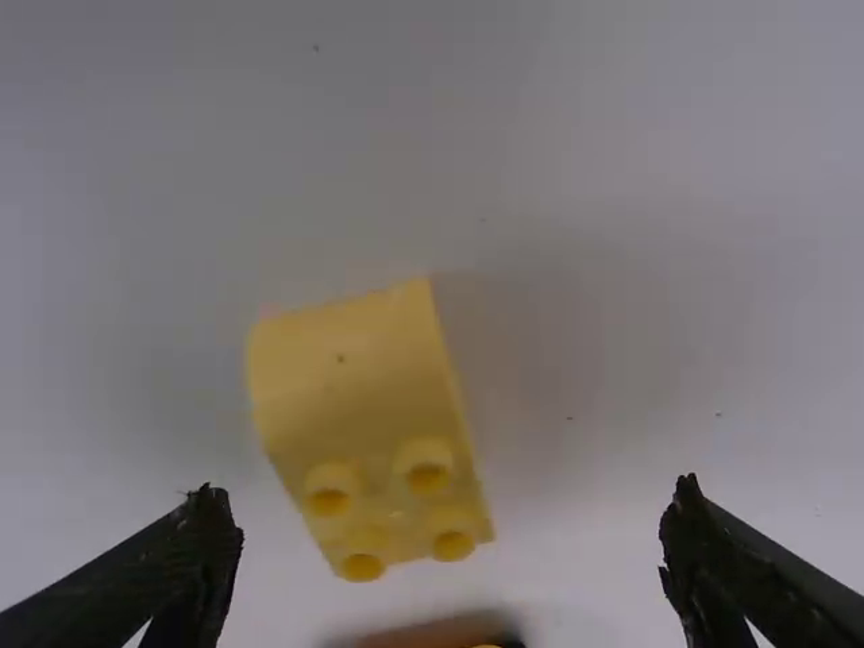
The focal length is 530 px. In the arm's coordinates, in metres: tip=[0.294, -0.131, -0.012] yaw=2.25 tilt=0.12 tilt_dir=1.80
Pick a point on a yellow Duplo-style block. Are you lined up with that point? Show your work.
Yellow Duplo-style block: pixel (358, 392)
Where the gripper would land: (446, 520)
Offset right in the image ≈ -0.013 m
Offset up in the image ≈ 0.027 m
Image right, in the arm's axes = (cos(yaw), sin(yaw)) = (cos(2.25), sin(2.25)) = (-0.628, 0.778)
Image up, in the arm's axes = (-sin(yaw), cos(yaw)) = (-0.778, -0.628)
Move = offset right × image right + offset up × image up = -0.013 × (-0.628, 0.778) + 0.027 × (-0.778, -0.628) = (-0.013, -0.027) m
Target = tip + move = (0.294, -0.131) + (-0.013, -0.027) = (0.281, -0.158) m
Distance to move = √((-0.013)² + (-0.027)²) = 0.030 m
Lined up (within 0.02 m)? 0.030 ≥ 0.02, so no
